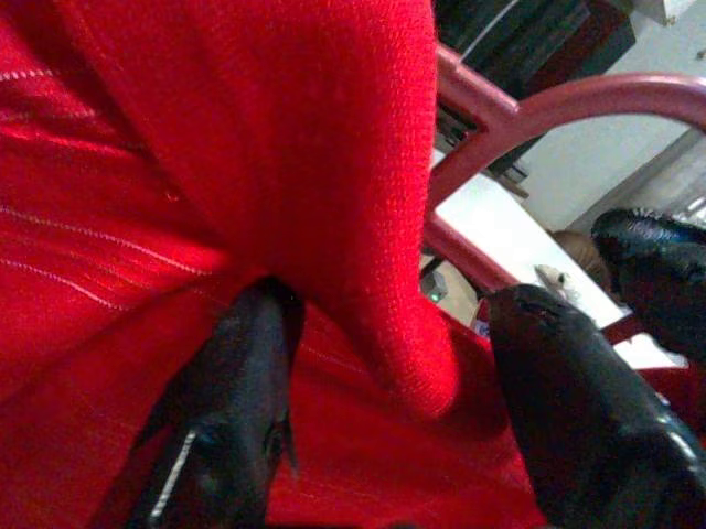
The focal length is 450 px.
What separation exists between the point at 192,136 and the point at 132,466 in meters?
0.053

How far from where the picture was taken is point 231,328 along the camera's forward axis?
0.239ft

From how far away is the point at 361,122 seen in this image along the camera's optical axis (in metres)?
0.062

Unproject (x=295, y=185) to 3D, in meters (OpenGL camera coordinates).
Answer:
(-0.010, 0.013, -0.072)

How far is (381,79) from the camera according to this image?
2.36 inches

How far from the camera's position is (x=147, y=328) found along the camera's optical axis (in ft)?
0.358

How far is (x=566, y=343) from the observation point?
0.227 ft

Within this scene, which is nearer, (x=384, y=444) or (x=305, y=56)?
(x=305, y=56)

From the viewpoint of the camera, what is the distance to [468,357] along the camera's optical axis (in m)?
0.089

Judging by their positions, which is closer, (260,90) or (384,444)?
(260,90)

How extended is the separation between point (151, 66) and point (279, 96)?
0.074ft

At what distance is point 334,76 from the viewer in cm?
6.2

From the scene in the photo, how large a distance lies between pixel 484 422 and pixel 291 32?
3.11 inches

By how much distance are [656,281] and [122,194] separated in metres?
0.122

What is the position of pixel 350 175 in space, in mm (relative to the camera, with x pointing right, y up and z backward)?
(-1, 13, -65)

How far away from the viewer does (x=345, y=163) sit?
6.5 cm

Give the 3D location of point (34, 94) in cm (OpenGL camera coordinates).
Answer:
(-5.5, 3.0, -7.7)

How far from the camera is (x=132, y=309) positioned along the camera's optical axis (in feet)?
0.333

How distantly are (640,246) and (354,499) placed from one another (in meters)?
0.101

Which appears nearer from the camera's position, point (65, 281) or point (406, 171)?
point (406, 171)

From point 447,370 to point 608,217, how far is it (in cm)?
7.2
